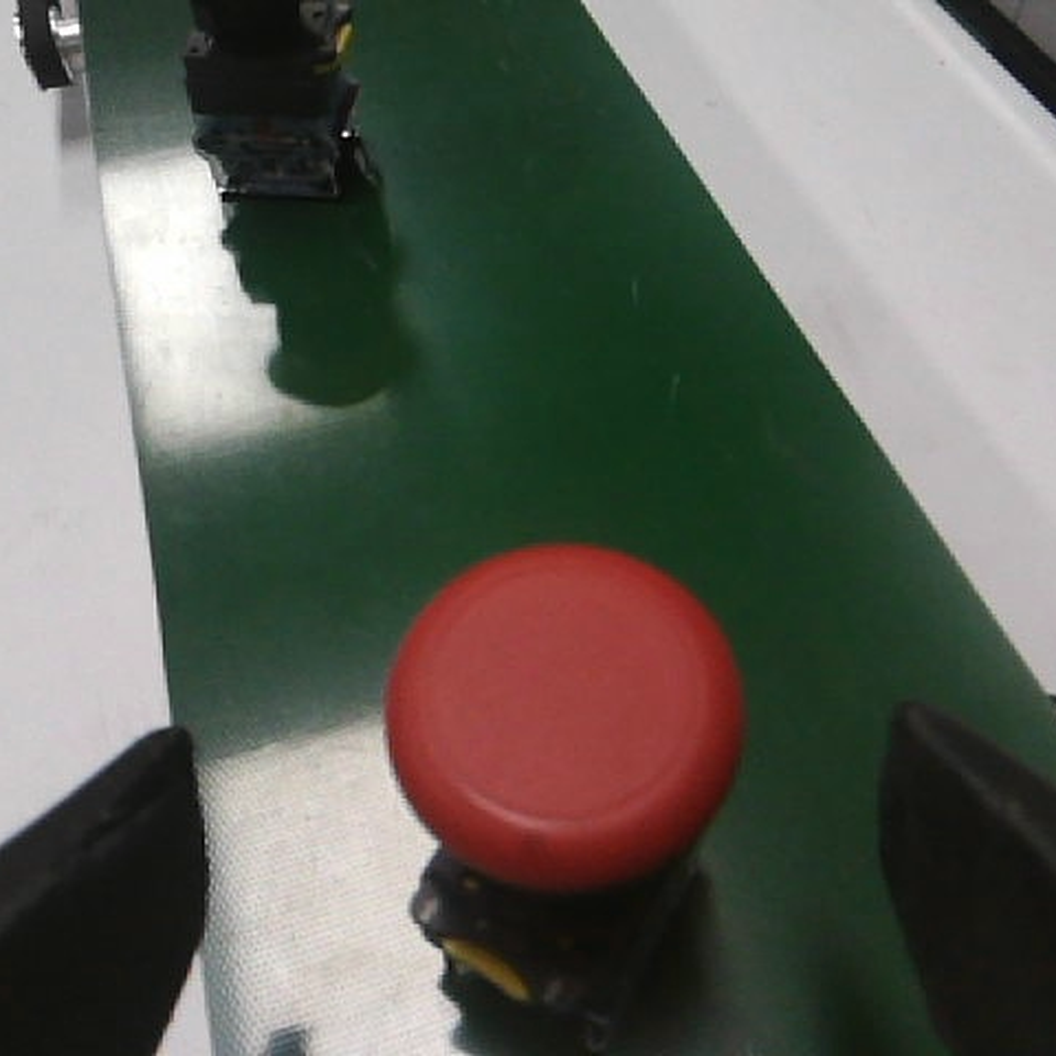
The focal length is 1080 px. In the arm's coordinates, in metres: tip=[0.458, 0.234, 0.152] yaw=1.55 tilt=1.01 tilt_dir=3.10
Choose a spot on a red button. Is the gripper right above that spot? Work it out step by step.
Red button: at (568, 716)
Going straight down, the gripper lands at: (560, 800)
Offset right in the image ≈ 0.001 m
Offset up in the image ≈ 0.007 m
Image right, in the arm's axes = (cos(yaw), sin(yaw)) = (cos(1.55), sin(1.55)) = (0.021, 1.000)
Image up, in the arm's axes = (-sin(yaw), cos(yaw)) = (-1.000, 0.021)
Move = offset right · image right + offset up · image up = 0.001 · (0.021, 1.000) + 0.007 · (-1.000, 0.021) = (-0.007, 0.001) m
Target = tip + move = (0.458, 0.234) + (-0.007, 0.001) = (0.451, 0.235) m
Distance to move = √((-0.007)² + 0.001²) = 0.007 m
Lined up (within 0.02 m)? 0.007 < 0.02, so yes
